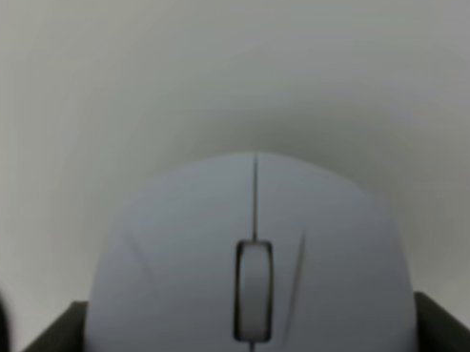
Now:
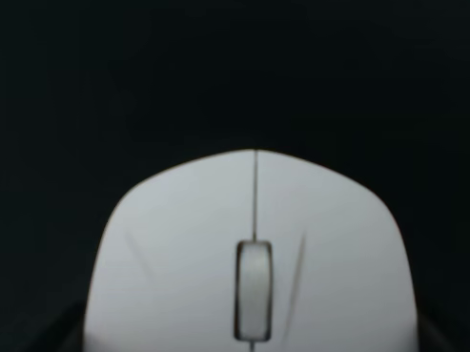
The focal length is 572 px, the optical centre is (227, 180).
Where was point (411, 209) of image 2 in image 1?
out of view
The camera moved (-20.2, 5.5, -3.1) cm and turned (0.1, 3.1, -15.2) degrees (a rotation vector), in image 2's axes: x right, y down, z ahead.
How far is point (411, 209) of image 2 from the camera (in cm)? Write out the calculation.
In image 1: out of view, so can't triangulate
Estimated depth ≈ 18.2 cm
